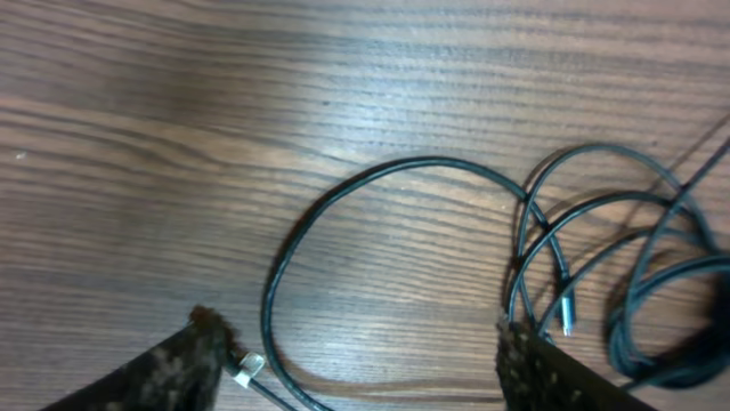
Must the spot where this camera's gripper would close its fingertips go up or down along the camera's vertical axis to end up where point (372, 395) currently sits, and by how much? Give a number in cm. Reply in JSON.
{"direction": "down", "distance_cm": 7.1}

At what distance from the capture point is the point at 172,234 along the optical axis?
0.164m

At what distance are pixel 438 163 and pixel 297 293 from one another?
0.093m

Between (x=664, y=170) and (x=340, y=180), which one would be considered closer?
(x=340, y=180)

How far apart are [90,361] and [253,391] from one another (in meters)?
0.077

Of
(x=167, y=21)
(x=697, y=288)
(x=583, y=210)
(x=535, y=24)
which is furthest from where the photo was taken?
(x=697, y=288)

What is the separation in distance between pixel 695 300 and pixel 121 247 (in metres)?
0.330

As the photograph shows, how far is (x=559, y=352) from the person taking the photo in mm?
74

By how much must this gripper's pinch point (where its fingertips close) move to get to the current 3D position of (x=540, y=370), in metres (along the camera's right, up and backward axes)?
(0.036, 0.001, 0.021)

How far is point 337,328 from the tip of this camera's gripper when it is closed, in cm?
10.1

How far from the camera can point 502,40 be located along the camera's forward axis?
0.171 m

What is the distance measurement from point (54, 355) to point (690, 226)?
0.345 metres

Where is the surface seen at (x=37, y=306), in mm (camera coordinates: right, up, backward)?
(-144, -43, -160)

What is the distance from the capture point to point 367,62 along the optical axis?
0.162 metres

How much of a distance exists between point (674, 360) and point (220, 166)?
307 millimetres

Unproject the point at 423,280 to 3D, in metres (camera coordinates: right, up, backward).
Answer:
(0.030, -0.038, -0.194)

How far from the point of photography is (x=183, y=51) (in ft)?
0.484

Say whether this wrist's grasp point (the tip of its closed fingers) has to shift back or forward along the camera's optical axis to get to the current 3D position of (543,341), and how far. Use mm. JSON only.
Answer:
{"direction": "back", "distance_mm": 17}

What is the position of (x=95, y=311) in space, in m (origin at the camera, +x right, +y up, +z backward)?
(-0.122, -0.047, -0.165)

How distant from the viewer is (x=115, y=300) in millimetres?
166

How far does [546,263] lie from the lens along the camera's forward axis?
0.206m

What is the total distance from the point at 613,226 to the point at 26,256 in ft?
0.945

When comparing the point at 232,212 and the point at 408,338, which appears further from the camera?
the point at 408,338

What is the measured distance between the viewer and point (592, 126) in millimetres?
191

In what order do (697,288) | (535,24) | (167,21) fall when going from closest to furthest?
1. (167,21)
2. (535,24)
3. (697,288)

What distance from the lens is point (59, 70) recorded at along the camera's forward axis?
0.141 meters

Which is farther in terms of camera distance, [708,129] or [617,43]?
[708,129]
